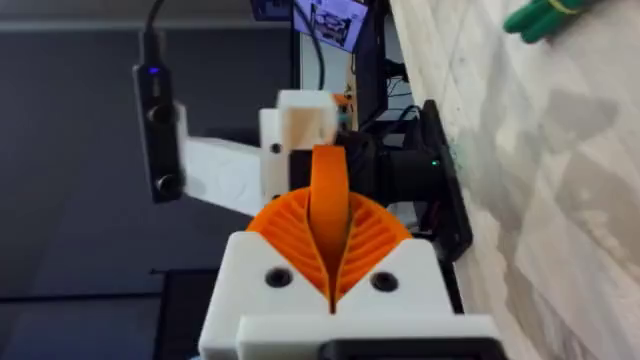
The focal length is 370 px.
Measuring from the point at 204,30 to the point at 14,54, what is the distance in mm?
1474

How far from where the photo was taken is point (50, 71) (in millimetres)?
2799

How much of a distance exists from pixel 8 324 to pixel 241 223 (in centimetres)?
139.0

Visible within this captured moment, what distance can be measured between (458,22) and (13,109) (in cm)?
332.3

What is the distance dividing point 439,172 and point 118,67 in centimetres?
306.8

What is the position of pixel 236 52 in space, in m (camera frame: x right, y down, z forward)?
(-0.703, -0.981, 2.930)

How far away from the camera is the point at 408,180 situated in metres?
0.42

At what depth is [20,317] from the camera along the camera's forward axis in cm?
207.1

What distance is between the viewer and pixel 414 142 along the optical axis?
1.693 feet

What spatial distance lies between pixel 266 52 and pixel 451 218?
2811 mm

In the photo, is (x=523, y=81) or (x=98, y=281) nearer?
(x=523, y=81)

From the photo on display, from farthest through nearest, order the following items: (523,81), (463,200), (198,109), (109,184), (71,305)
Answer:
(198,109)
(109,184)
(71,305)
(463,200)
(523,81)

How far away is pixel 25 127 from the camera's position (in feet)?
8.51

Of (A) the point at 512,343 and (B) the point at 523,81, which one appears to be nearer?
(B) the point at 523,81

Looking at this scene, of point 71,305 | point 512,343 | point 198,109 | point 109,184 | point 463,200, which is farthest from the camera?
point 198,109

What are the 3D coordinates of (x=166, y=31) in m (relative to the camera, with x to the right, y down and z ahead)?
(-1.297, -1.179, 3.001)

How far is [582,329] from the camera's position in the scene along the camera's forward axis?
22.3 centimetres

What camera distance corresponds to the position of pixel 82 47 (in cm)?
289.7

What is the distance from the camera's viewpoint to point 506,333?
0.31m

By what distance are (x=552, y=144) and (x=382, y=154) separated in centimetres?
20.1

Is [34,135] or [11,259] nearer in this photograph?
[11,259]

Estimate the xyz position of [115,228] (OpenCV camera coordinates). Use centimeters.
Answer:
(-131.1, 33.9, 229.2)

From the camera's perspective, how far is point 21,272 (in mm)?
2168
